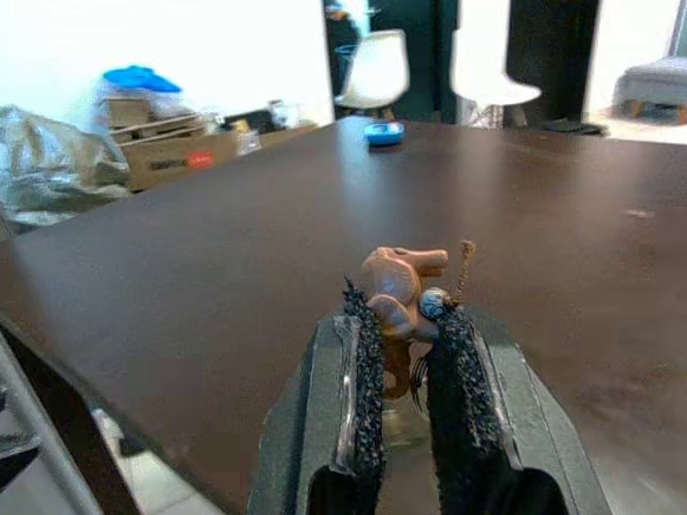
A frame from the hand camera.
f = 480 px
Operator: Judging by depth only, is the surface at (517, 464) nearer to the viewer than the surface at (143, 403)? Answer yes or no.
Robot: Yes
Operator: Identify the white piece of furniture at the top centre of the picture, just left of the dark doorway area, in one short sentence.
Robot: It is a white chair.
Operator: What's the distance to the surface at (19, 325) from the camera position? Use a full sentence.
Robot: Seen from the camera, the surface at (19, 325) lies at a depth of 421mm.
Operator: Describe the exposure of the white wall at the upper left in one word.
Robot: Overexposed
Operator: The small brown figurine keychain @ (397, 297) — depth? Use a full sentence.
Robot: In camera coordinates, the small brown figurine keychain @ (397, 297) has a depth of 106mm.
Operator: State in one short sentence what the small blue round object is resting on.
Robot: The small blue round object is on the brown table.
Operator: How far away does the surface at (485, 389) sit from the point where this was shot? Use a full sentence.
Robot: The surface at (485, 389) has a depth from the camera of 75mm.
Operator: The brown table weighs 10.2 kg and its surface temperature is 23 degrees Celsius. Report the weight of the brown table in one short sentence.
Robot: The brown table weighs 10.2 kg.
